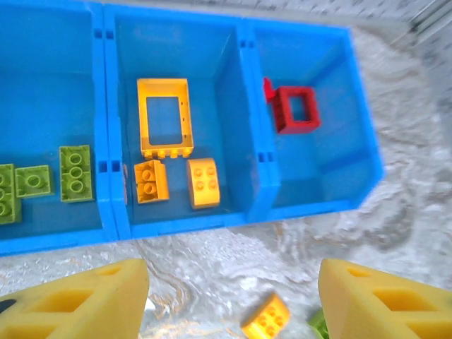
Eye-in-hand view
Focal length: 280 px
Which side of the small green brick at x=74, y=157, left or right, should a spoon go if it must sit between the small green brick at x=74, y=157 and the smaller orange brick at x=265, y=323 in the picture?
right
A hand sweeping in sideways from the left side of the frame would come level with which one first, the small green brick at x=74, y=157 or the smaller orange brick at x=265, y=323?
the small green brick
